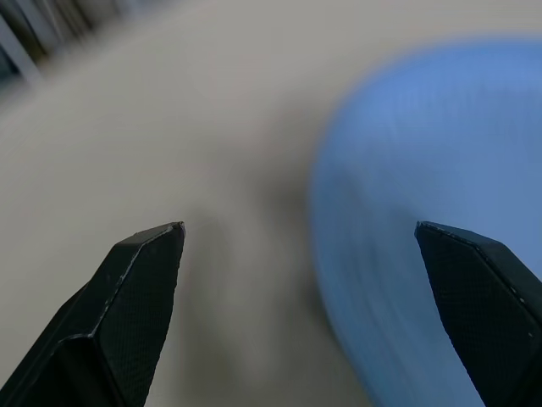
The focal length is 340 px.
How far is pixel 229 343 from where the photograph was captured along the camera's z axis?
0.110 meters

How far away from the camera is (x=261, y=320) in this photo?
11.4cm

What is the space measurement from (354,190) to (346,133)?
30 mm

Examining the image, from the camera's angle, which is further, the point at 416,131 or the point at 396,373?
the point at 416,131

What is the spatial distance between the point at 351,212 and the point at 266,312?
0.050m

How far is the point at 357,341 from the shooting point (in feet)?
0.336

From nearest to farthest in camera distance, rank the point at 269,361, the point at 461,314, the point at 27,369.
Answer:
the point at 27,369
the point at 461,314
the point at 269,361

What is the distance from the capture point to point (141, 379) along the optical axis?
2.74 inches

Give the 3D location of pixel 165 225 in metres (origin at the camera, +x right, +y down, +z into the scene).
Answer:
(-0.030, 0.006, 0.095)

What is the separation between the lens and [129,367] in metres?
0.065

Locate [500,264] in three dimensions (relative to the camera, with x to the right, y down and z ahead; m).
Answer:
(0.047, 0.012, 0.069)

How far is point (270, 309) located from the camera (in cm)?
11.6

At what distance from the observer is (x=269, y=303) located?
0.118m

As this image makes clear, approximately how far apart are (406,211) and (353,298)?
4.5 cm

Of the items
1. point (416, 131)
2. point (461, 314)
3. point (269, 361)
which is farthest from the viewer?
point (416, 131)

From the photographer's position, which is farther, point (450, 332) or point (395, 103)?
point (395, 103)

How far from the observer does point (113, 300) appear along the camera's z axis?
0.061 meters

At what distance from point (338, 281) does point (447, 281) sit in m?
0.036

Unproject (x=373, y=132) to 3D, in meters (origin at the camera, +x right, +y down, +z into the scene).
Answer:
(0.047, -0.033, 0.154)

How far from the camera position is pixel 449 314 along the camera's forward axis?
0.085 meters

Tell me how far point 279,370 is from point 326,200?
63 mm

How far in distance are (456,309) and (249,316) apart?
6.5cm

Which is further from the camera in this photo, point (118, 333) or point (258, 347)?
point (258, 347)
